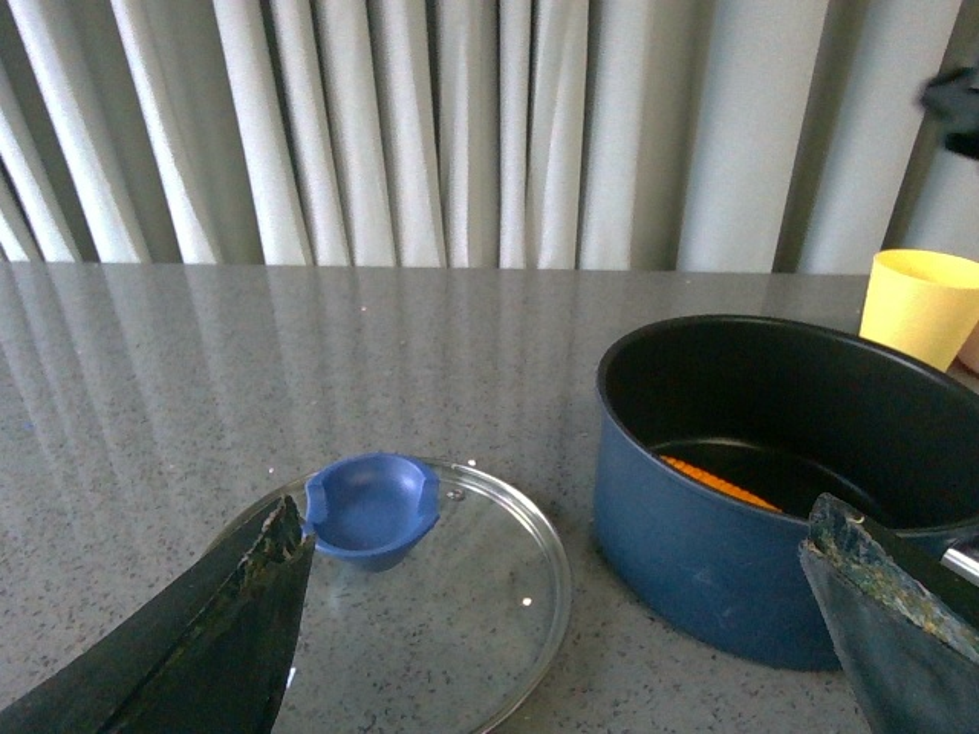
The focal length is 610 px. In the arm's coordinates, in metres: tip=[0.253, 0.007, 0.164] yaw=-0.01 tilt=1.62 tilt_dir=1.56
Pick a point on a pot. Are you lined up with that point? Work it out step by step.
Pot: at (736, 535)
Spot straight below the gripper: below the image
Error right in the image ≈ 0.079 m
Error up in the image ≈ 0.080 m
Image right, in the arm's axes = (cos(yaw), sin(yaw)) = (cos(-0.01), sin(-0.01)) = (1.000, -0.010)
Image up, in the arm's axes = (-sin(yaw), cos(yaw)) = (0.010, 1.000)
Move = error right × image right + error up × image up = 0.079 × (1.000, -0.010) + 0.080 × (0.010, 1.000) = (0.080, 0.079) m
Goal = tip + move = (0.253, 0.007) + (0.080, 0.079) = (0.333, 0.086) m
Distance to move = √(0.080² + 0.079²) = 0.112 m
Lined up (within 0.02 m)? 0.112 ≥ 0.02, so no
